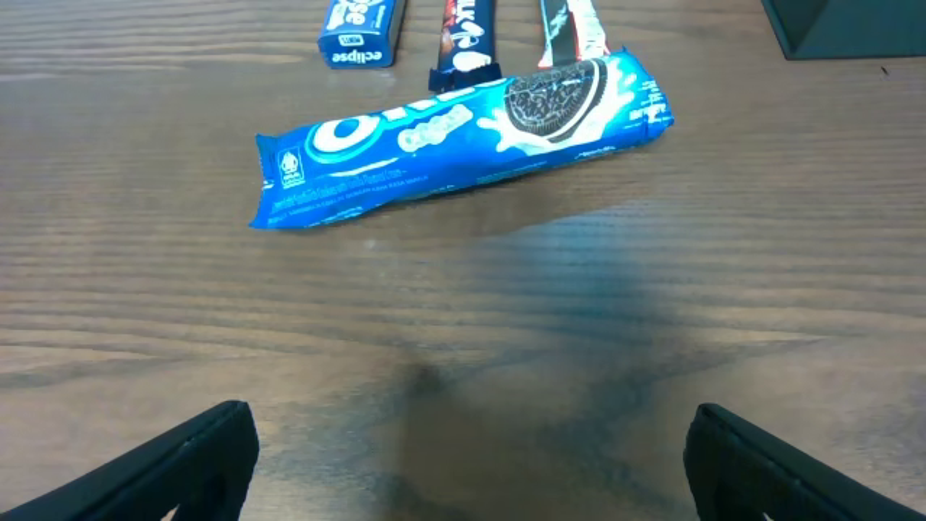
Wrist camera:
range to the Oreo packet @ column 510, row 128 from gripper tips ... 13.3 cm
